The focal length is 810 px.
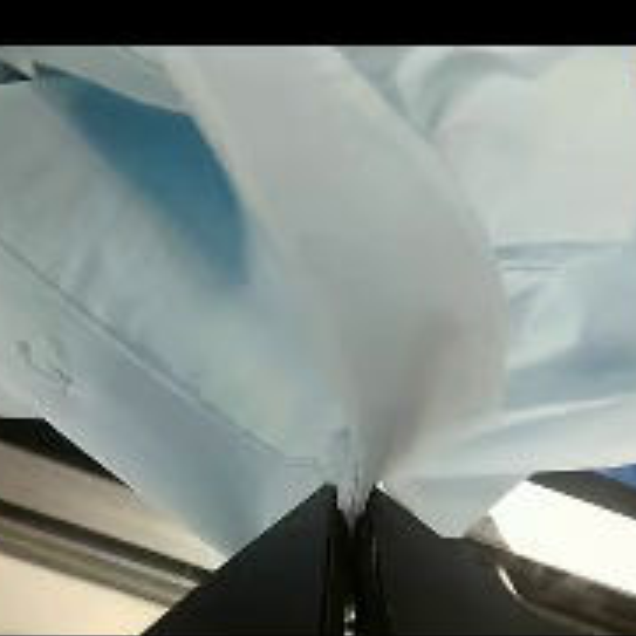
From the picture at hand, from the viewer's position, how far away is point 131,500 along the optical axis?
0.338 metres

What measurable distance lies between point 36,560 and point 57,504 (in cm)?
2.7

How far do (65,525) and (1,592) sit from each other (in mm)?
40

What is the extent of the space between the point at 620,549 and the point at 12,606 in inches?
10.80

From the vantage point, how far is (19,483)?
0.335 meters

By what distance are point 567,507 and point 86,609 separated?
0.220 m

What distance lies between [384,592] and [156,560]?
0.253 meters

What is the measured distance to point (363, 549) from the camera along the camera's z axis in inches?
5.26

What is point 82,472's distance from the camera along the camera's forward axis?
0.335 meters

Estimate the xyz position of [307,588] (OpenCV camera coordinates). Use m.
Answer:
(-0.001, 0.038, 0.112)

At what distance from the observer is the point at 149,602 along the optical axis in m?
0.345

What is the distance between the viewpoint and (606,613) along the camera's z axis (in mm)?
373

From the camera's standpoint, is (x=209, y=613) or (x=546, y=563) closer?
(x=209, y=613)

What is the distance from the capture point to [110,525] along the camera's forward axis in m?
0.340

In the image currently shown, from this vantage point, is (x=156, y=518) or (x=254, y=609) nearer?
(x=254, y=609)

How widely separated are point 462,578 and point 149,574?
0.849ft

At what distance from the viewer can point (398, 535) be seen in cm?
13.3

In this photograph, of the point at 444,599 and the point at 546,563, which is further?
the point at 546,563

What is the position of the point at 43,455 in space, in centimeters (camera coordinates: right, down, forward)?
(-11.6, 5.8, 33.3)

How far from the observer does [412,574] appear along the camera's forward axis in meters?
0.117

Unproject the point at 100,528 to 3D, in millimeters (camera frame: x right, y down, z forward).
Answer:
(-94, 91, 340)
